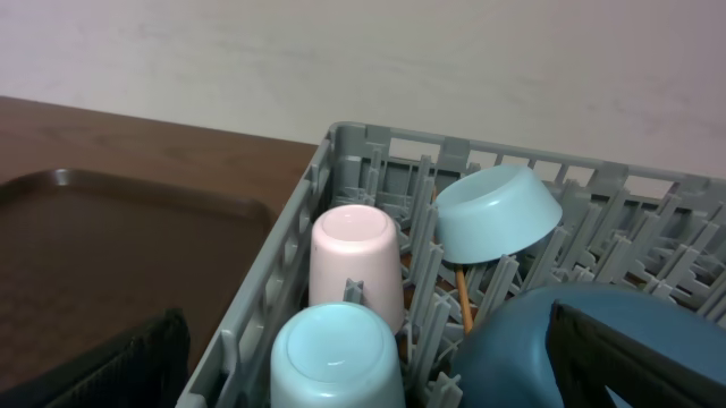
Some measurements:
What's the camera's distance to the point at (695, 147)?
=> Roughly 54.6 cm.
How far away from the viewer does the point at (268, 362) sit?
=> About 22.3 cm from the camera.
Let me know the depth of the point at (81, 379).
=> Depth: 6.1 cm.
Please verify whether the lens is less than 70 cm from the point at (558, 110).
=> yep
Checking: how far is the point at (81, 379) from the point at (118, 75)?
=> About 69.7 cm.
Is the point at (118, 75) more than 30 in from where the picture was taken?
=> nope
